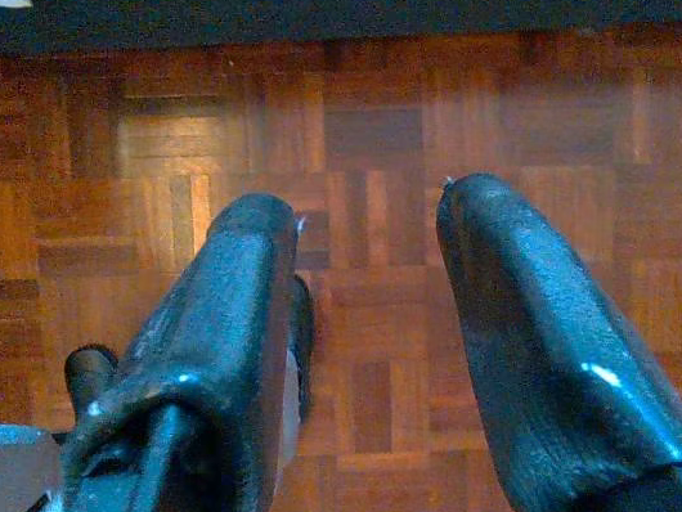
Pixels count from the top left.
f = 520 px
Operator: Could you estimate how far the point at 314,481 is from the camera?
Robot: 27.9 in
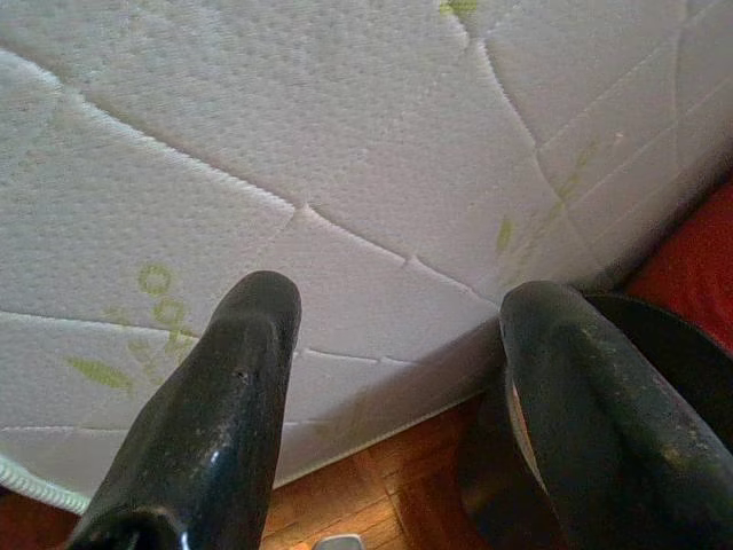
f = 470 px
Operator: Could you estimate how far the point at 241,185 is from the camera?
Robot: 7.6 in
